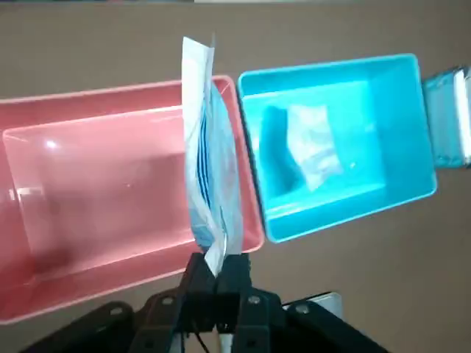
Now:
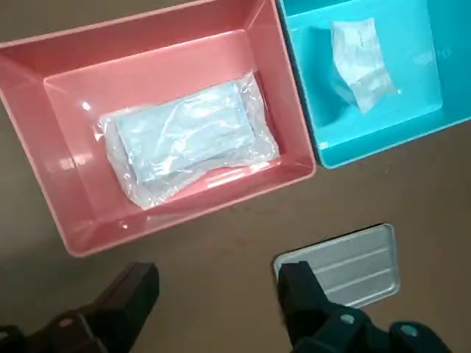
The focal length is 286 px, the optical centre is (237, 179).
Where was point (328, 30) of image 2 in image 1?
[285, 111]
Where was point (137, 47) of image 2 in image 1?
[103, 110]
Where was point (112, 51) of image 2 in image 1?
[78, 111]
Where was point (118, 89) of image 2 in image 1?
[79, 145]
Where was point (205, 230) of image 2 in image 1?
[151, 291]
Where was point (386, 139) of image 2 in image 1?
[332, 214]
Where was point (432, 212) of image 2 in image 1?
[376, 283]
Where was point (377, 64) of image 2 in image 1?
[328, 144]
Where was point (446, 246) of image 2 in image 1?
[389, 317]
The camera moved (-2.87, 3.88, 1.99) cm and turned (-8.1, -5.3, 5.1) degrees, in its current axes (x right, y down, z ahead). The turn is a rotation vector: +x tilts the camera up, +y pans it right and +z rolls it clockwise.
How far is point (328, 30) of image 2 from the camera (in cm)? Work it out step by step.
Match in image 1: (285, 111)
Lens distortion: small
With the camera's turn undone = (285, 111) rotated by (8.1, 5.3, -5.1) degrees = (307, 59)
Shift in y = 59 - 30 = 29 px
Pixels from centre = 59 - 179 = -120 px
Depth = (focal length × move down - pixels from centre × move ahead) / shift = (286 × 3.88 - (-120) × 1.99) / 29 = (1109.68 - (-238.8)) / 29 = 1348.48 / 29 = 46.5 cm
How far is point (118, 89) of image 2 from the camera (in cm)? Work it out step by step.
Match in image 1: (79, 145)
Lens distortion: small
With the camera's turn undone = (79, 145) rotated by (8.1, 5.3, -5.1) degrees = (105, 119)
Shift in y = 119 - 89 = 30 px
Pixels from centre = 119 - 179 = -60 px
Depth = (focal length × move down - pixels from centre × move ahead) / shift = (286 × 3.88 - (-60) × 1.99) / 30 = (1109.68 - (-119.4)) / 30 = 1229.08 / 30 = 41.0 cm
